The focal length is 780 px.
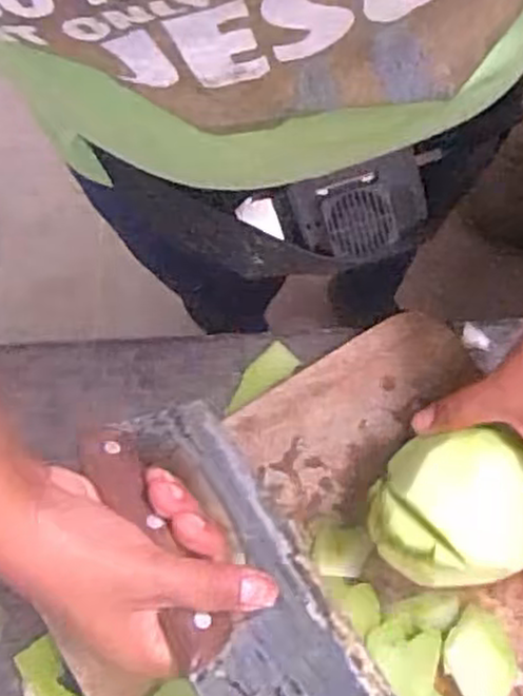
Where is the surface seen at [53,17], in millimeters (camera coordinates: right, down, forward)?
(-48, -76, 185)

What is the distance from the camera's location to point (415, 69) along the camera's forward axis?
278 mm

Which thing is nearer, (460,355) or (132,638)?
(132,638)

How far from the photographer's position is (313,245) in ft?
1.561

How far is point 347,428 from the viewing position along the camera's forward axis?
46.9 centimetres

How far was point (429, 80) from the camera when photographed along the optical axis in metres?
0.282

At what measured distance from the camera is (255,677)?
327 mm

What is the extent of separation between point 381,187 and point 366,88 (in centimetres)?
19.1

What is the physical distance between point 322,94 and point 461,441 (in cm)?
20.1

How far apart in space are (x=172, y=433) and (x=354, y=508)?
0.122 m

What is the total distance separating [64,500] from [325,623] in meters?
0.133

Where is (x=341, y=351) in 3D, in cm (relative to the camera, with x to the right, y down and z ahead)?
(4.9, 0.2, 48.0)

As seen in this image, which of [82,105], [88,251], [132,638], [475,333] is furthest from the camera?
[88,251]

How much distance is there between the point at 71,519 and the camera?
311mm

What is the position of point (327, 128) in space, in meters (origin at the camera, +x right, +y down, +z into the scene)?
(0.028, -0.092, 0.326)

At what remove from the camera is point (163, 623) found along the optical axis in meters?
0.327

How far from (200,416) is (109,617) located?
0.125 meters

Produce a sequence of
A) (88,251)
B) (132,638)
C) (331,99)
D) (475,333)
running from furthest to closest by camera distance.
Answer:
1. (88,251)
2. (475,333)
3. (132,638)
4. (331,99)

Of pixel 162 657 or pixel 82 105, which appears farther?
pixel 82 105

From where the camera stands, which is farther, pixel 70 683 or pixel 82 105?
pixel 70 683

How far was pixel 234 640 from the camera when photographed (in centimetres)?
33.4

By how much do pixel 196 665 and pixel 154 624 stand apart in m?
0.024

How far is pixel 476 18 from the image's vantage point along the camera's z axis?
27.2cm
